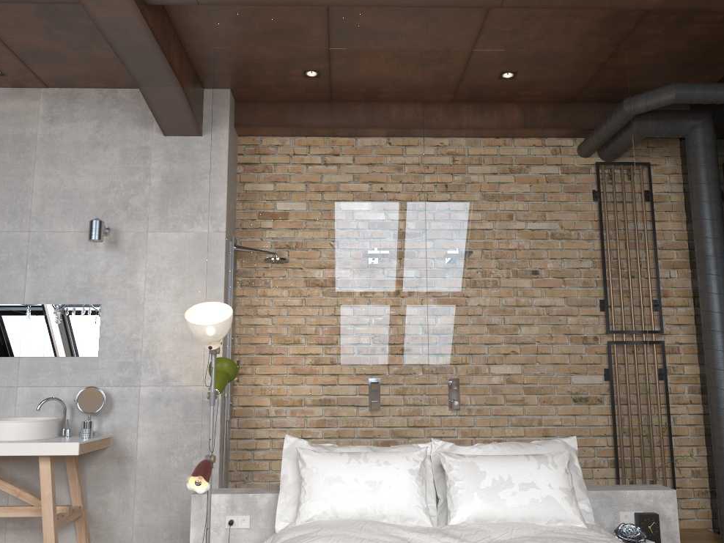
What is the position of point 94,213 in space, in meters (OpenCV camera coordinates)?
(-1.99, -0.43, 4.83)

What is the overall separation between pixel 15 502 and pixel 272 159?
2.96m

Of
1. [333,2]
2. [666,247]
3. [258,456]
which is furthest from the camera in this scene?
[666,247]

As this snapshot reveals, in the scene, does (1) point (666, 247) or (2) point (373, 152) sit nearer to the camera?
(2) point (373, 152)

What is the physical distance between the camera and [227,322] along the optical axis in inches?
139

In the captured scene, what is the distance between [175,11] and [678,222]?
420 centimetres

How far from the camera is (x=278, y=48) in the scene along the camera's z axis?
14.5 ft

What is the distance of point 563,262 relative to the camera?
422 centimetres

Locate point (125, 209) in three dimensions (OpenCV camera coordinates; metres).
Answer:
(-1.76, -0.46, 4.84)

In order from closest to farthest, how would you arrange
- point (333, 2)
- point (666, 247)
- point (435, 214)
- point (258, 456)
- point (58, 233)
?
point (333, 2) → point (258, 456) → point (435, 214) → point (58, 233) → point (666, 247)

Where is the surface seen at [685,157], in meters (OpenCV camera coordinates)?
(2.69, -0.95, 5.41)

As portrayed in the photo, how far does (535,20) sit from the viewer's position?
409 cm

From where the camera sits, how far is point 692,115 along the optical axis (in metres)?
4.81

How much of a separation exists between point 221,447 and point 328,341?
92 centimetres

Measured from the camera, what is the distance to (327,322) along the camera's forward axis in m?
4.11

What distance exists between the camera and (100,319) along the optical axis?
185 inches

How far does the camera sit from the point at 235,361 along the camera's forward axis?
13.3ft

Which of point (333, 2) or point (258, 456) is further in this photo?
point (258, 456)

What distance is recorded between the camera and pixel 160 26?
3828 mm

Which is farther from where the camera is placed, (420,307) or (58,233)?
(58,233)

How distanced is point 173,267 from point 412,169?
1.90 metres

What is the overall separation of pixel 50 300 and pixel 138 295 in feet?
2.06

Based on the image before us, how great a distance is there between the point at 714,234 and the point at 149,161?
4170mm
